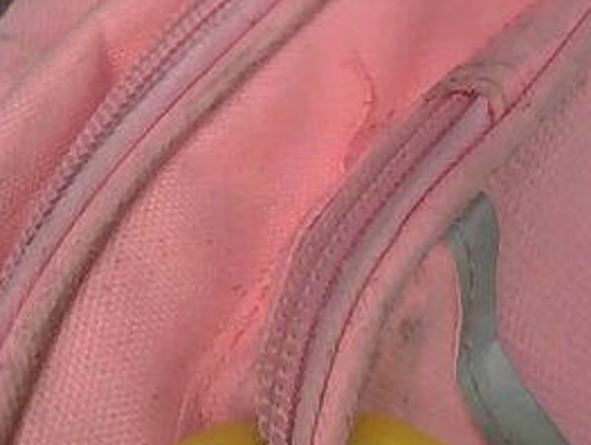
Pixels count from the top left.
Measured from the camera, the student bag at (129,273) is 10.6 centimeters away.
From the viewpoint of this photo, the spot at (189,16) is 11.2 centimeters away.
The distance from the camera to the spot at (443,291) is 10.6 centimeters.
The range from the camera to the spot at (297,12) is 11.4 centimeters.
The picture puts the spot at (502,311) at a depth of 11.6 centimeters.
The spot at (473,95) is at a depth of 11.2 centimeters.
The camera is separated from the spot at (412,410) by 10.3 centimeters.
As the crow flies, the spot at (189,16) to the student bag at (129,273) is 3.4 centimeters.
